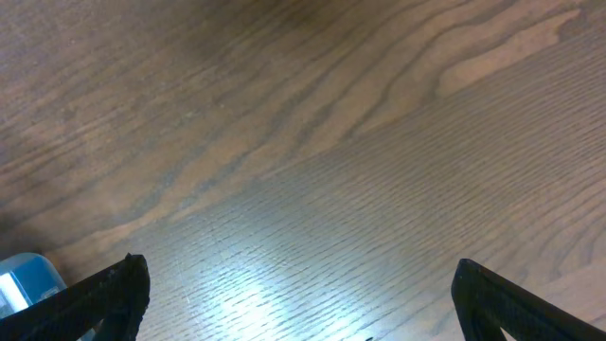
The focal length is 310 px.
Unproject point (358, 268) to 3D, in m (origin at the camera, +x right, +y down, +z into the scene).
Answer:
(0.046, 0.079, 0.243)

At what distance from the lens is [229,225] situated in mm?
233

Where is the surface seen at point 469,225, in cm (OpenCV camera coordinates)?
(13.5, 4.5, 24.4)

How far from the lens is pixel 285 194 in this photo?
23.3 cm

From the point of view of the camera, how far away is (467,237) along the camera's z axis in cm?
24.5

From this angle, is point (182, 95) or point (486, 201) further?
point (486, 201)

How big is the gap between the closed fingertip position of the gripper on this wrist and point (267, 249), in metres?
0.147

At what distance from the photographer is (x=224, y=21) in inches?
8.50

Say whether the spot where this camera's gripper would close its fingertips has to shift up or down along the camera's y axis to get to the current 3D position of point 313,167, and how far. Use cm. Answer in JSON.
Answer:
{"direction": "up", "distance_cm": 3.6}

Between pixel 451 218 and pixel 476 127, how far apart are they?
73 millimetres

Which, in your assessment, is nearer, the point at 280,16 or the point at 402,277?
the point at 280,16

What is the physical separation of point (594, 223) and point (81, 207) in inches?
15.90

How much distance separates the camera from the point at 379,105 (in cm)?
22.9

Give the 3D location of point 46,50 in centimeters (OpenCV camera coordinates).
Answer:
(-17.6, -8.2, 21.2)

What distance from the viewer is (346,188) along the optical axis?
0.771 feet

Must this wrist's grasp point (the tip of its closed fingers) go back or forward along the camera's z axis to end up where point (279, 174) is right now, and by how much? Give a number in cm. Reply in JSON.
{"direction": "forward", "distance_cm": 13.6}

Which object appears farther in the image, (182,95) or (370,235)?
(370,235)

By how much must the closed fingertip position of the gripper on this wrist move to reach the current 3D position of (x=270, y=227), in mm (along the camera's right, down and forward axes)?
(-23, 10, 140)

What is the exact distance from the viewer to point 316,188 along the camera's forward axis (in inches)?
9.20

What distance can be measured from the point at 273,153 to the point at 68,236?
0.540 feet

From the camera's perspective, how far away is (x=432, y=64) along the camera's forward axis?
0.747ft

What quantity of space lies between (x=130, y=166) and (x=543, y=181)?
1.052 feet

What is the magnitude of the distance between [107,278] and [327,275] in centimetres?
18.9

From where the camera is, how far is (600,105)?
0.784ft

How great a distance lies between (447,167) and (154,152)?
221 millimetres
